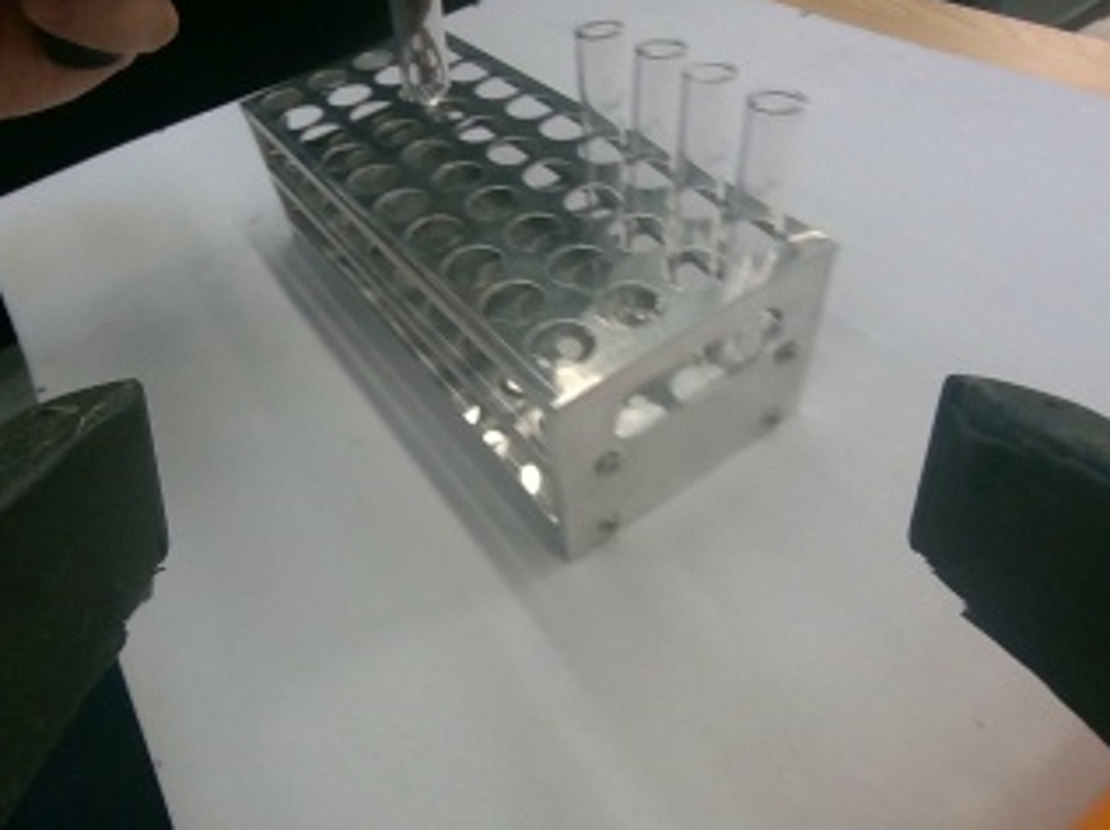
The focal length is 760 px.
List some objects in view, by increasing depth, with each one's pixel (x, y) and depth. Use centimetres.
- glass test tube: [772, 120]; 19.6 cm
- metal test tube rack: [558, 323]; 21.1 cm
- glass test tube: [709, 99]; 21.3 cm
- glass test tube: [656, 61]; 22.5 cm
- glass test tube: [600, 47]; 24.0 cm

